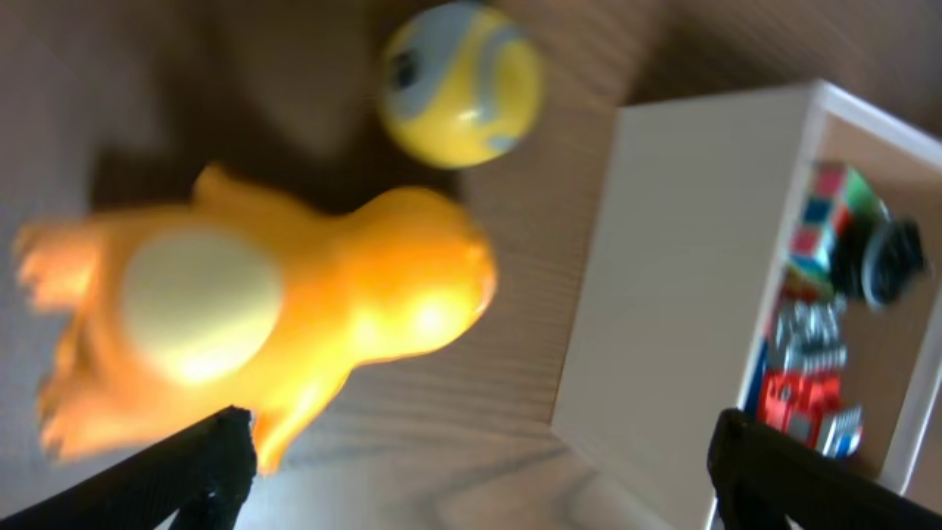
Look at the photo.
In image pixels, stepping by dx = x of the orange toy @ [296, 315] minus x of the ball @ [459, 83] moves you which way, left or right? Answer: left
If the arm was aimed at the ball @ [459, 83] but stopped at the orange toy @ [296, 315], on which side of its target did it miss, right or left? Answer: left
